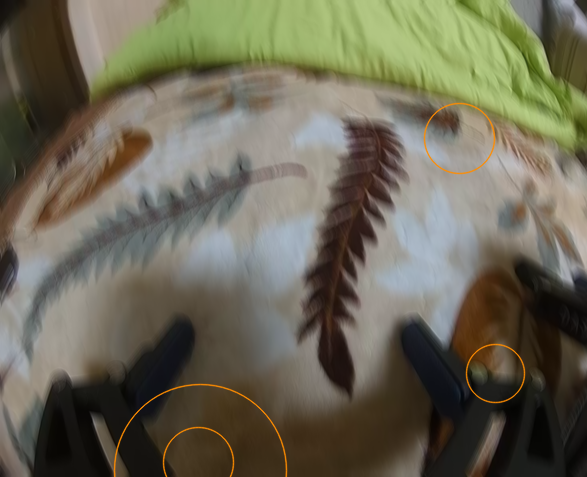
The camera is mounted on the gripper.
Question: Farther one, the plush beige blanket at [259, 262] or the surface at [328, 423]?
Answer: The plush beige blanket at [259, 262].

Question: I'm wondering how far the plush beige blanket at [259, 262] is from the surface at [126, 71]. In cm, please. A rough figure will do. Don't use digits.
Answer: Forty-six centimetres.

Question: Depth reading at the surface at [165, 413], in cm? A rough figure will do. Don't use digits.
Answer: Eight centimetres.

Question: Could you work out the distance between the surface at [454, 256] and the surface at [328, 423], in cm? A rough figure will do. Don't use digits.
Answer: Twelve centimetres.

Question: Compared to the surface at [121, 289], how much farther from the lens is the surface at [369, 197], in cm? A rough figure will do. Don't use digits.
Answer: Four centimetres.

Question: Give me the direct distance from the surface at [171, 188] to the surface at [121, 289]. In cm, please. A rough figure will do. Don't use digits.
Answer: Eight centimetres.

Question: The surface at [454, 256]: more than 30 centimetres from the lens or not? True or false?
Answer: False.

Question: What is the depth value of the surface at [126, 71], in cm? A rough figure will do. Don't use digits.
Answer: Twenty-nine centimetres.

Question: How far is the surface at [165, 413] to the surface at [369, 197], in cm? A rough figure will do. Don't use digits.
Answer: Seventeen centimetres.

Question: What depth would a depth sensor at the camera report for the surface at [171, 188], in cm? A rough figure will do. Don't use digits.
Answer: Sixteen centimetres.

